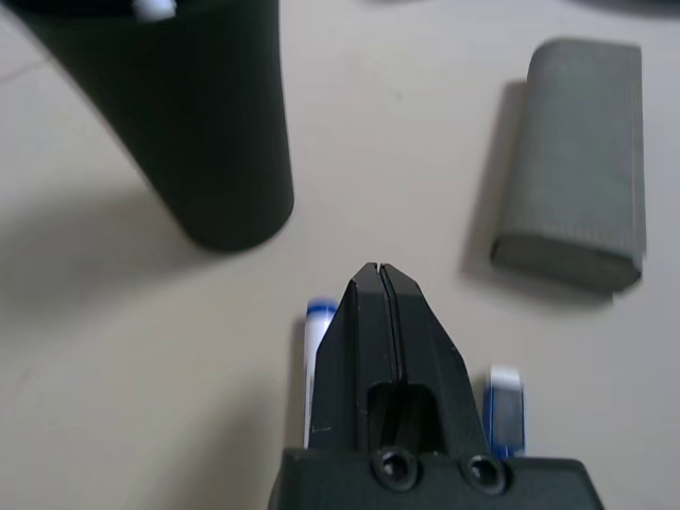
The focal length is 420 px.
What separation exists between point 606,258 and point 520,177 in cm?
5.7

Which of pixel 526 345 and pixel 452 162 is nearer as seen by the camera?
pixel 526 345

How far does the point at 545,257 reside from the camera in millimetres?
181

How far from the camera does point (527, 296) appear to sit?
18.8cm

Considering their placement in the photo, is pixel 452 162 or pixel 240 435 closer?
pixel 240 435

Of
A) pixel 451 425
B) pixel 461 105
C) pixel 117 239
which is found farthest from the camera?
pixel 461 105

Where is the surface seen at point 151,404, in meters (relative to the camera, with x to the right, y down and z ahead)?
(-0.077, 0.060, 0.171)

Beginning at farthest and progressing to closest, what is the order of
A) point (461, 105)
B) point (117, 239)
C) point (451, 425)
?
point (461, 105), point (117, 239), point (451, 425)

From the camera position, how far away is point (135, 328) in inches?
7.38

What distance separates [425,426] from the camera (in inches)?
3.19

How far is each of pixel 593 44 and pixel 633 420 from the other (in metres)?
0.21

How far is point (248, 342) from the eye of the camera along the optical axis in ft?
0.60

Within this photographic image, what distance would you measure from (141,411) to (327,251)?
106 mm

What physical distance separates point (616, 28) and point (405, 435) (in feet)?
1.17

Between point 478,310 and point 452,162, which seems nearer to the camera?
point 478,310

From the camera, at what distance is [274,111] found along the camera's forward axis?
0.496 feet

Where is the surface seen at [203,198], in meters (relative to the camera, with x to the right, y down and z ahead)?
(-0.054, -0.024, 0.165)

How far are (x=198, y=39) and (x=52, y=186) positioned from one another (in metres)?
0.18

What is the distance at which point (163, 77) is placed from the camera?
0.11 m

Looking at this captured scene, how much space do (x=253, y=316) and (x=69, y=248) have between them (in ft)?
0.35

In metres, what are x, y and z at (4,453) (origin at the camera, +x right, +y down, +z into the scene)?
(-0.131, 0.077, 0.163)

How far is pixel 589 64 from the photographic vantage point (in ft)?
0.78

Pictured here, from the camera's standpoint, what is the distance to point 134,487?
0.15 meters
